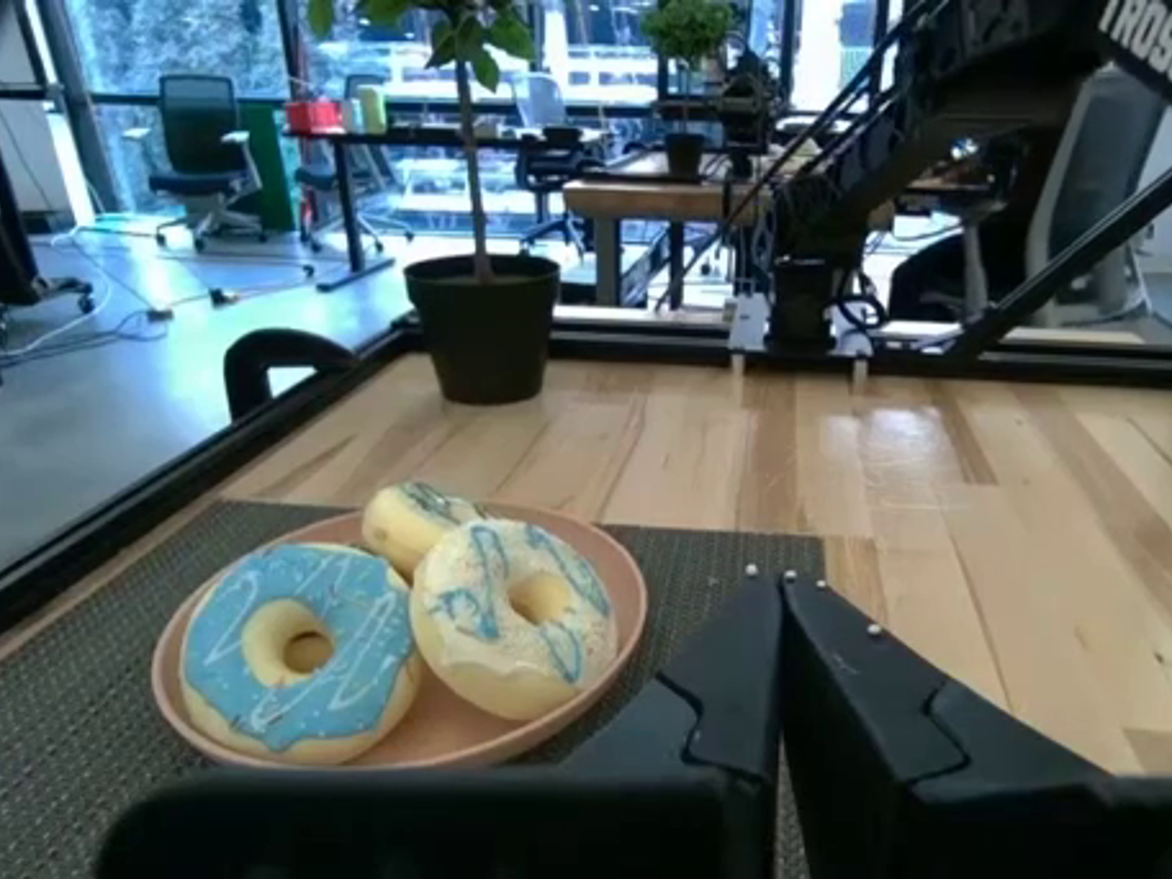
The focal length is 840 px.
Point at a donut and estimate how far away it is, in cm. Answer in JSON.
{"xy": [299, 651], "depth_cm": 30.1}
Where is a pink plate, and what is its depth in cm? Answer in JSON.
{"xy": [448, 733], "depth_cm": 31.1}
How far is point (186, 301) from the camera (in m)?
3.910
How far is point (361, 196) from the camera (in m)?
4.478
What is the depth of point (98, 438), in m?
2.649
